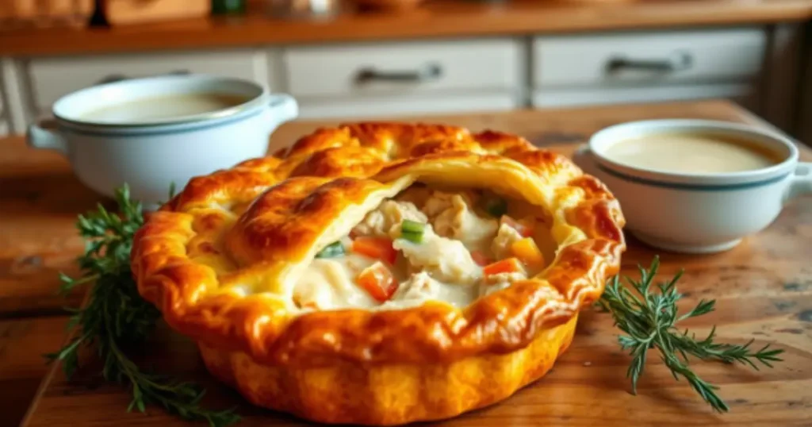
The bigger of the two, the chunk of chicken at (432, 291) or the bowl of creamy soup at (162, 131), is the bowl of creamy soup.
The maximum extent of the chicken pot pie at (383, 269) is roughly 21.5 cm.
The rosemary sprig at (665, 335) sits 55.6 cm from the camera.
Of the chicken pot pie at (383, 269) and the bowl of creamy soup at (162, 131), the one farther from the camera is the bowl of creamy soup.
